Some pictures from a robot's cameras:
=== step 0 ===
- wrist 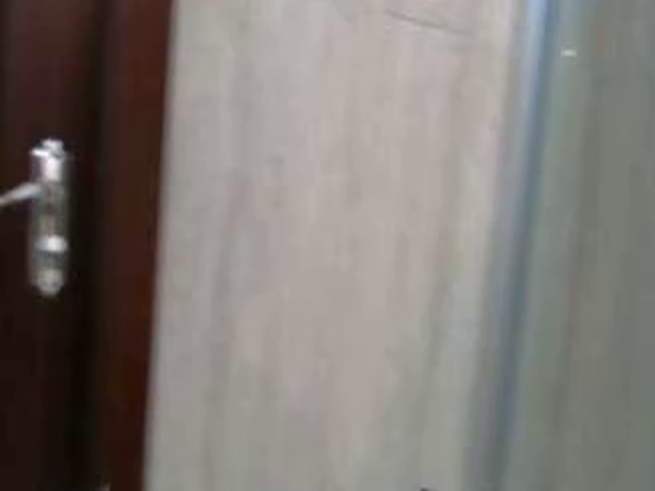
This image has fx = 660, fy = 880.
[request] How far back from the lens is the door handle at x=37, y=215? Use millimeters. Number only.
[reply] 764
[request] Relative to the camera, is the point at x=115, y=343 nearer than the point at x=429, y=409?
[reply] yes
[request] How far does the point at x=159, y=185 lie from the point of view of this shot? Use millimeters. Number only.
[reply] 723
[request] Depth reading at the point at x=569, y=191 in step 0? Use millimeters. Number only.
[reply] 995
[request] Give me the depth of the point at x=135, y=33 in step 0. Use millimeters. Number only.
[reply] 709
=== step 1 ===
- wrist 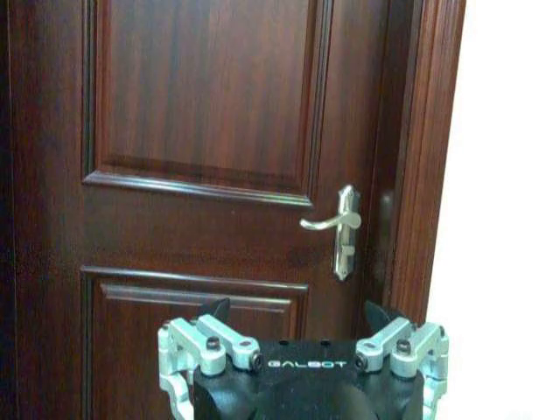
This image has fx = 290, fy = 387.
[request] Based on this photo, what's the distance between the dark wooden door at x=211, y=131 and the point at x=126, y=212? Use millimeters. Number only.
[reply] 198
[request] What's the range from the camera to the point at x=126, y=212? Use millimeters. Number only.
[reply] 538
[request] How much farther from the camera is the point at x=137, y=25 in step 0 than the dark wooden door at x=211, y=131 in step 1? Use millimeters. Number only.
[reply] 168
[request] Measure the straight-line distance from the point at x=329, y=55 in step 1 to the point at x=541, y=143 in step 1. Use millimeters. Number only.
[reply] 392
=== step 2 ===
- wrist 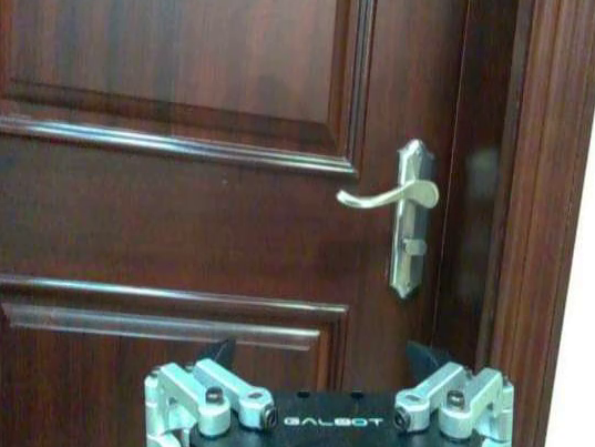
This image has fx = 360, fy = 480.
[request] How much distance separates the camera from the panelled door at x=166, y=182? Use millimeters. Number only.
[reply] 420
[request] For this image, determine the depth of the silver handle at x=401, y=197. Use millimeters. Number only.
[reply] 391
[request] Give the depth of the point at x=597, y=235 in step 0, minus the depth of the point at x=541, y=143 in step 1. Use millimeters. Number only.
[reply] 532
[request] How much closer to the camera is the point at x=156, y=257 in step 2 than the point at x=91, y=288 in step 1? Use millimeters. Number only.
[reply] 121
